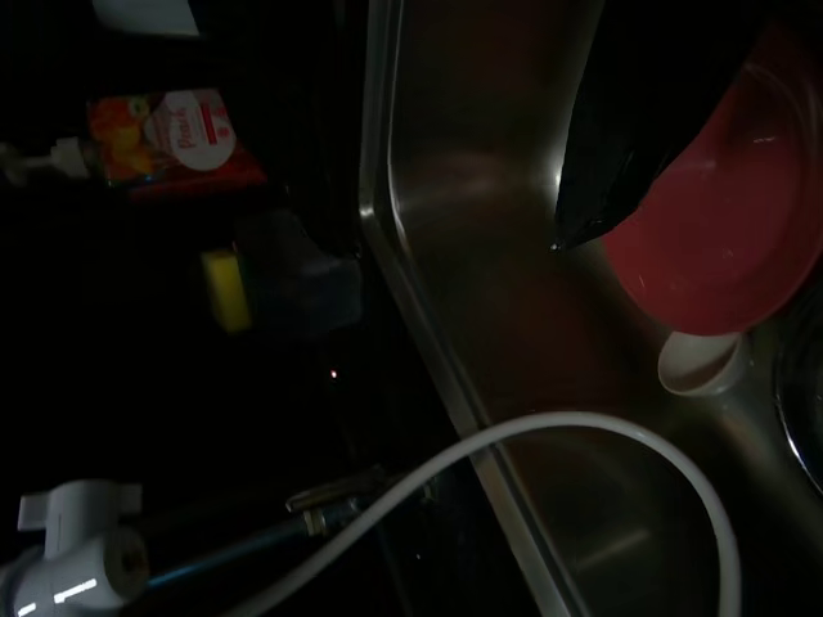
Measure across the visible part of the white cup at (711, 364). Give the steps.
True size ~ 6.5 cm
Endpoints: (659, 363), (747, 365)
Apparent size = sqrt((747 - 659)**2 + (365 - 363)**2) = 88 px
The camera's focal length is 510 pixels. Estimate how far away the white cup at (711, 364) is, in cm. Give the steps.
Depth = focal length * true size / apparent size = 510 * 6.5 / 88 = 37.7 cm
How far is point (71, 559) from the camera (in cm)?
21.9
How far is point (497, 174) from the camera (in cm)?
48.6
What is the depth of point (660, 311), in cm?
40.3
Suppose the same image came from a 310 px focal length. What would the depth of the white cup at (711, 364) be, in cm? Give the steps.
Depth = focal length * true size / apparent size = 310 * 6.5 / 88 = 22.9 cm
